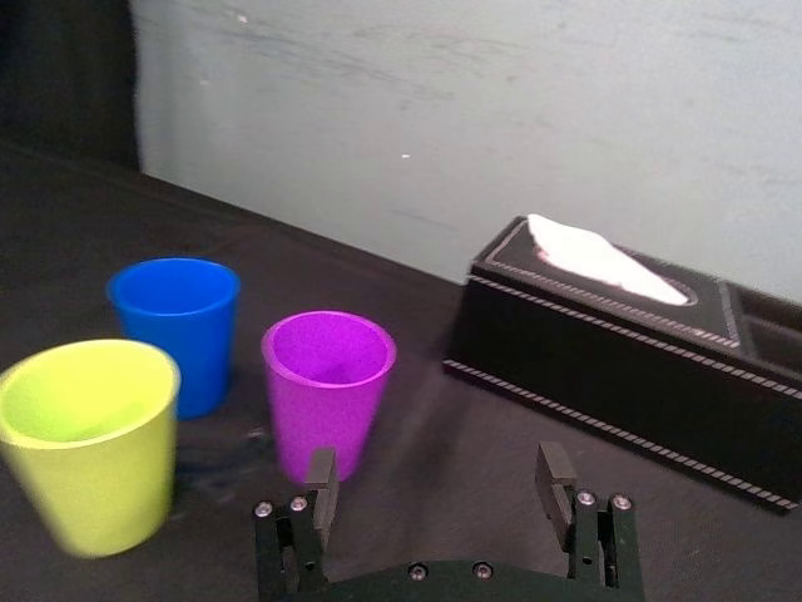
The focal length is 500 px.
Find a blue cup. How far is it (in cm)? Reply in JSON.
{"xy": [173, 301], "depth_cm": 30.6}
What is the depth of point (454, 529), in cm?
26.5
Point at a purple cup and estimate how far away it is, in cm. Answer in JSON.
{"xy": [330, 360], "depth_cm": 28.7}
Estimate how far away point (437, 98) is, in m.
0.698
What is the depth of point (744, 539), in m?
0.291
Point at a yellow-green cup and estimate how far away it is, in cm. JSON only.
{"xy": [88, 413], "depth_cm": 22.6}
